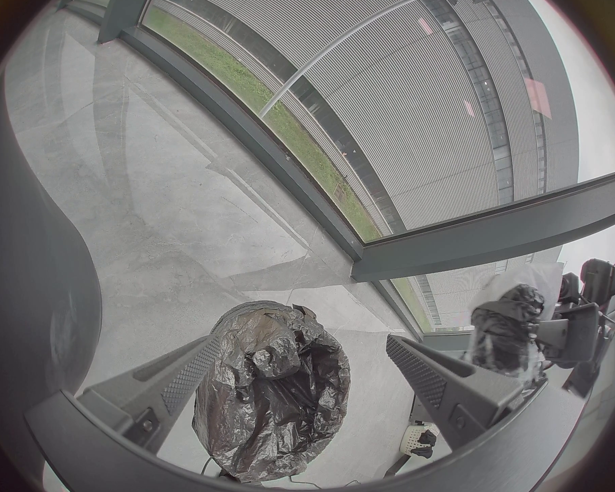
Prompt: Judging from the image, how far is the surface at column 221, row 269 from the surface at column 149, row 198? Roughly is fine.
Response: 229mm.

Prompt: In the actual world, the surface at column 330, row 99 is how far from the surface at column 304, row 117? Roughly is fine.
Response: 97mm.

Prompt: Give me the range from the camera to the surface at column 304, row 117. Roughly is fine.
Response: 454mm.

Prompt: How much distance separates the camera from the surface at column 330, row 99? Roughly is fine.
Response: 391mm.

